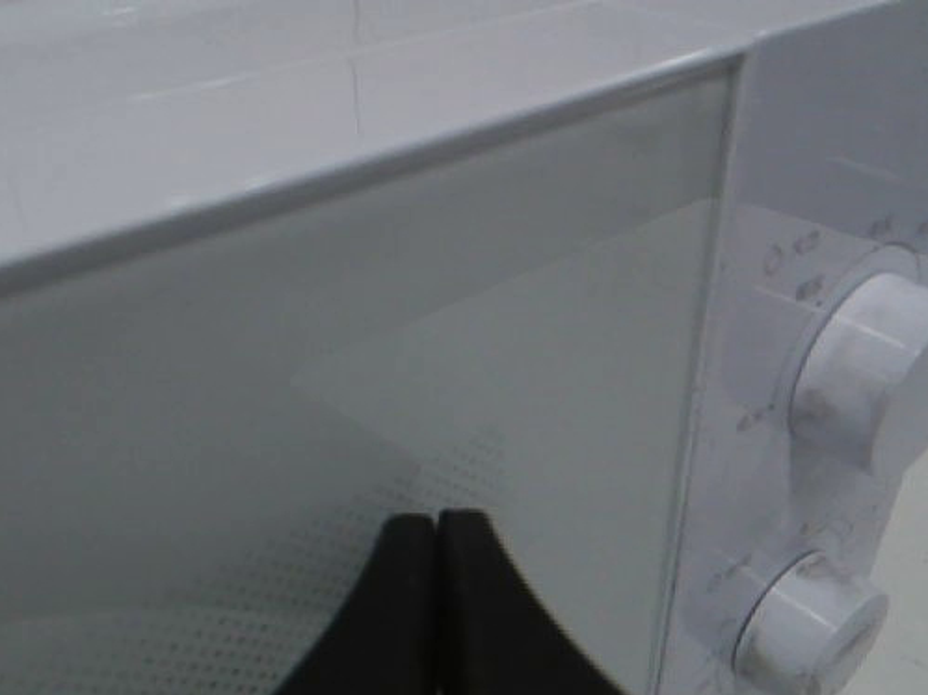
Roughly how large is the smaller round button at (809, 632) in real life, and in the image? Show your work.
Actual size ≈ 3.4 cm
Endpoints: (770, 692), (849, 573)
Apparent size = sqrt((849 - 770)^2 + (692 - 573)^2) = 143 px
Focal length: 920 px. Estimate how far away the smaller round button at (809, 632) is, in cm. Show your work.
Depth = focal length * actual size / apparent size = 920 * 3.4 / 143 = 21.9 cm
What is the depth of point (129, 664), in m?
0.107
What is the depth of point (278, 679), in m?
0.124
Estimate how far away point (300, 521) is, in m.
0.114
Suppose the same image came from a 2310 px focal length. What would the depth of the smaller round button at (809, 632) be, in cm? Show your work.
Depth = focal length * actual size / apparent size = 2310 * 3.4 / 143 = 54.9 cm
